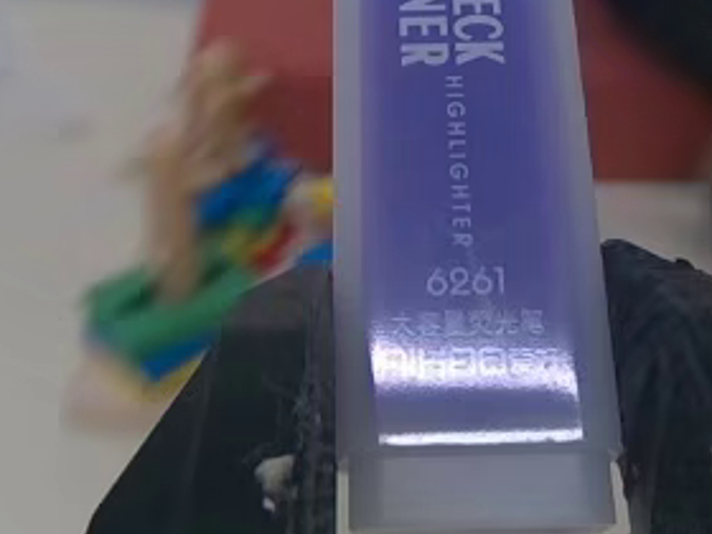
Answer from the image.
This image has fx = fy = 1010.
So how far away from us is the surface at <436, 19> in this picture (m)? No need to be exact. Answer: Roughly 0.10 m.
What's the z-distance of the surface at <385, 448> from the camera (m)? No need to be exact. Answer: Roughly 0.09 m.
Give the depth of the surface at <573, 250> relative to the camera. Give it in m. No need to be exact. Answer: Roughly 0.10 m.
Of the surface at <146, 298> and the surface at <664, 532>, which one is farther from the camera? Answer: The surface at <146, 298>.
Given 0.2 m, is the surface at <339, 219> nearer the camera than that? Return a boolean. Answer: True
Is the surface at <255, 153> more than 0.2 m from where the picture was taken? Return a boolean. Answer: True
